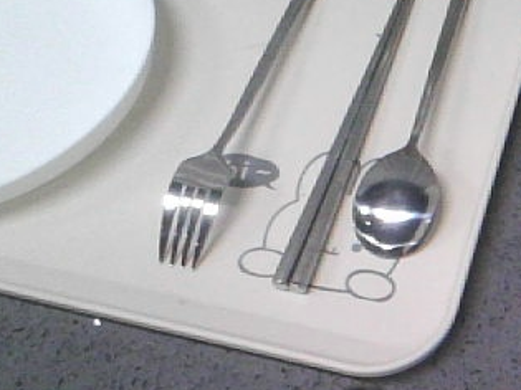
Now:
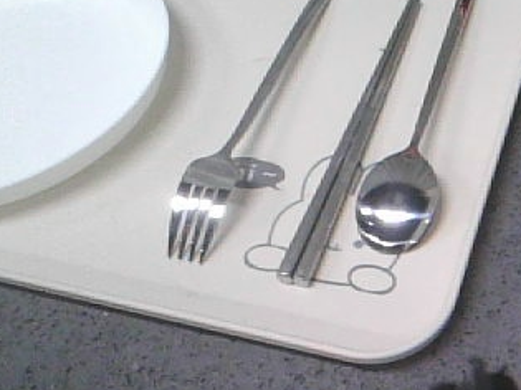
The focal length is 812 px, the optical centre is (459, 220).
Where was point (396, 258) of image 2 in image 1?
[395, 263]
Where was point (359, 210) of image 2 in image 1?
[357, 210]
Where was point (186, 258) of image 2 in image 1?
[178, 263]
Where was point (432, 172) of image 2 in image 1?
[432, 169]
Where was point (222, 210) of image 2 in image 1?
[215, 212]
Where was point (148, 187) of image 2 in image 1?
[138, 187]
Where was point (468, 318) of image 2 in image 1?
[470, 326]
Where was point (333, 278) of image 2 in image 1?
[330, 284]
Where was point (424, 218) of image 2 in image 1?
[424, 219]
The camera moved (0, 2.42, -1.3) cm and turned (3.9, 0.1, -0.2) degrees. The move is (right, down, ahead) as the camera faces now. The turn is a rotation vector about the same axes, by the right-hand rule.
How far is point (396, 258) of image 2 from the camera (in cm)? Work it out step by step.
Match in image 1: (395, 263)
Lens distortion: small
With the camera's turn undone = (395, 263) rotated by (-3.9, -0.1, 0.2) degrees = (393, 318)
Disparity in y = 318 - 258 = 60 px
Pixels from centre = 318 - 220 = 98 px
Depth = (focal length × move down - pixels from centre × move ahead) / disparity = (812 × 2.42 - 98 × (-1.3)) / 60 = (1965.04 - (-127.4)) / 60 = 2092.44 / 60 = 34.9 cm
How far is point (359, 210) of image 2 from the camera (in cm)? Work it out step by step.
Match in image 1: (357, 210)
Lens distortion: small
With the camera's turn undone = (357, 210) rotated by (-3.9, -0.1, 0.2) degrees = (355, 265)
Disparity in y = 265 - 210 = 55 px
Pixels from centre = 265 - 220 = 45 px
Depth = (focal length × move down - pixels from centre × move ahead) / disparity = (812 × 2.42 - 45 × (-1.3)) / 55 = (1965.04 - (-58.5)) / 55 = 2023.54 / 55 = 36.8 cm
